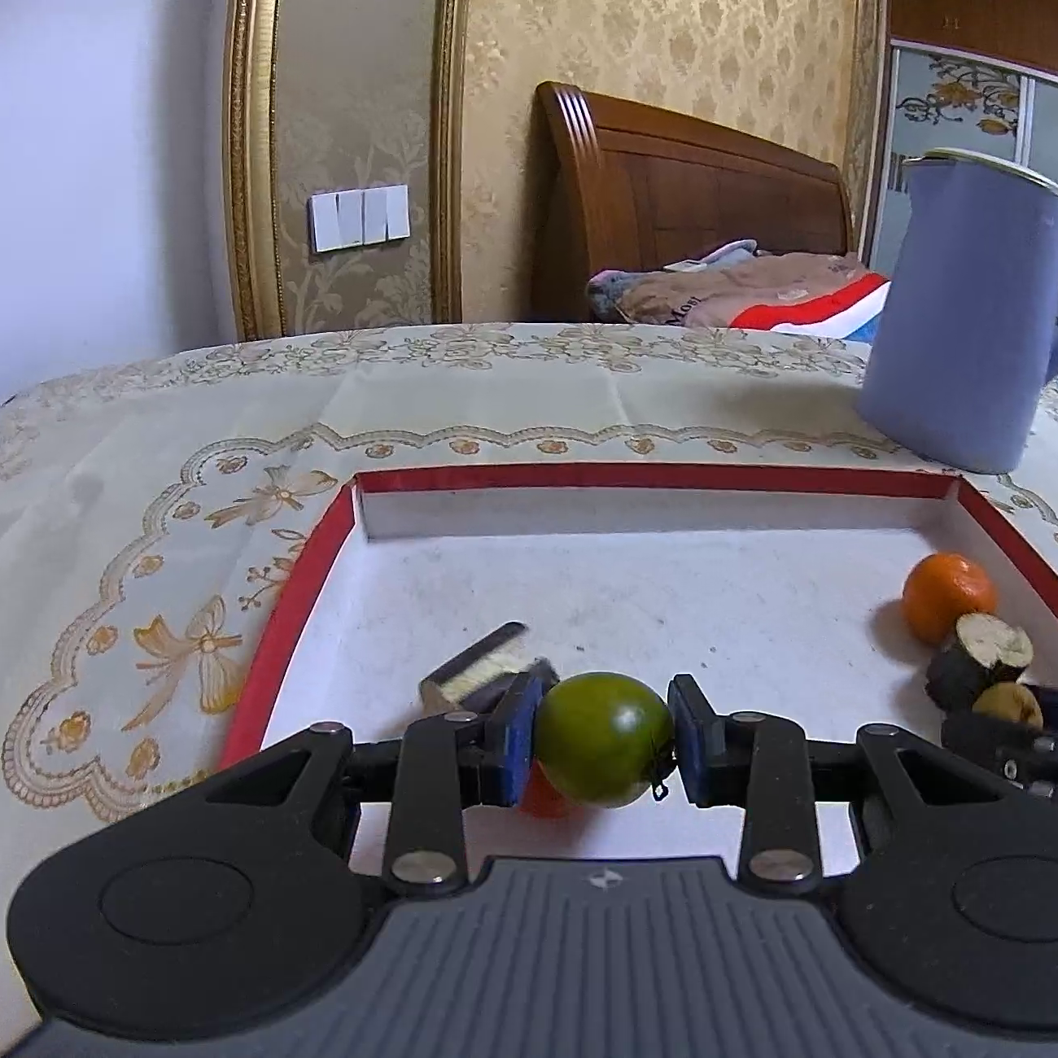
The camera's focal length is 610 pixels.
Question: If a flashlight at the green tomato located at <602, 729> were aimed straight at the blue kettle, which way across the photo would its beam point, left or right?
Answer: Right.

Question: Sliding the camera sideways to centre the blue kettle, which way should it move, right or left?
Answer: Right.

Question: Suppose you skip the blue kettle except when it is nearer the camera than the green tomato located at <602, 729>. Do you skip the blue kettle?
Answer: Yes.

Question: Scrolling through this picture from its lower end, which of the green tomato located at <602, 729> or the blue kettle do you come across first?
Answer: The green tomato.

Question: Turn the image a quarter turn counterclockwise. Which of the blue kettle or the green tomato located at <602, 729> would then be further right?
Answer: The green tomato.

